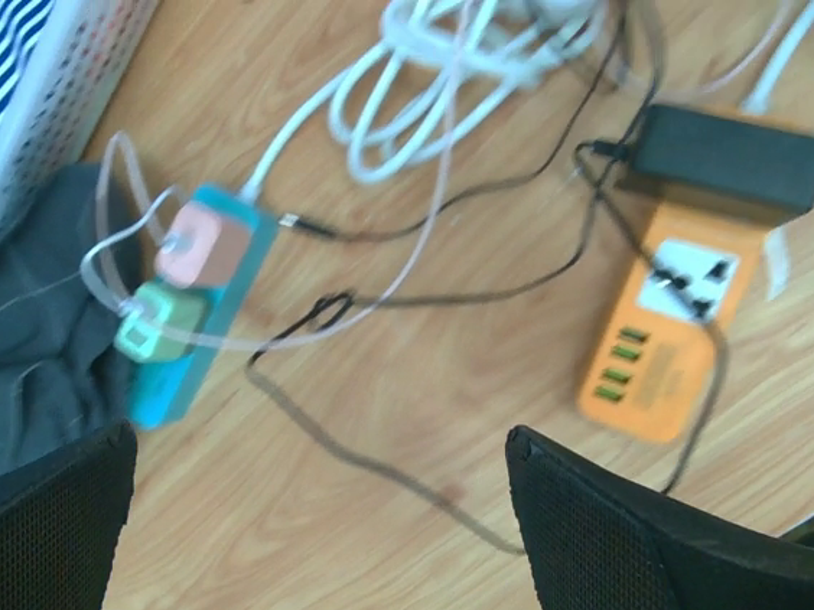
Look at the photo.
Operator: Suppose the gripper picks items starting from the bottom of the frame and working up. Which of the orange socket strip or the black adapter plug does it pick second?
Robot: The black adapter plug
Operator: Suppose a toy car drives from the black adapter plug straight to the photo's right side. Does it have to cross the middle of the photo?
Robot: No
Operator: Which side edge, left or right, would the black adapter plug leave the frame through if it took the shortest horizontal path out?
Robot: Right
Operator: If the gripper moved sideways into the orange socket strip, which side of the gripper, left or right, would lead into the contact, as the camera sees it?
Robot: Right
